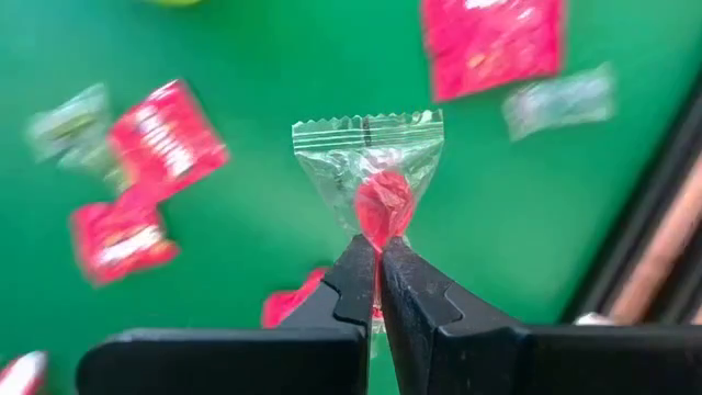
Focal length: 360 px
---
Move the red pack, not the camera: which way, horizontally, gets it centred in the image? right
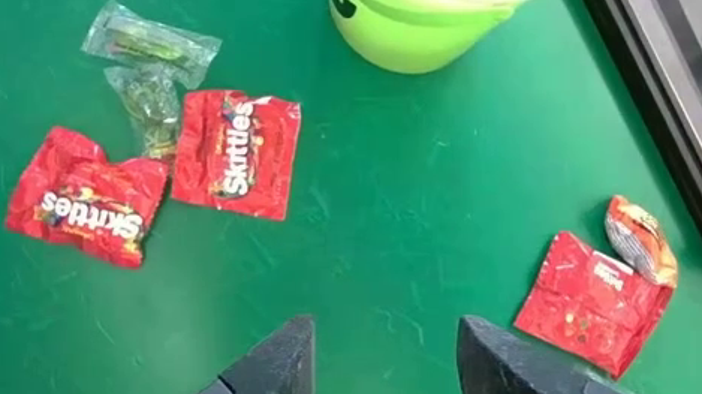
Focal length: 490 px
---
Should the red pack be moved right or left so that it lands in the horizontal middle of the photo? right
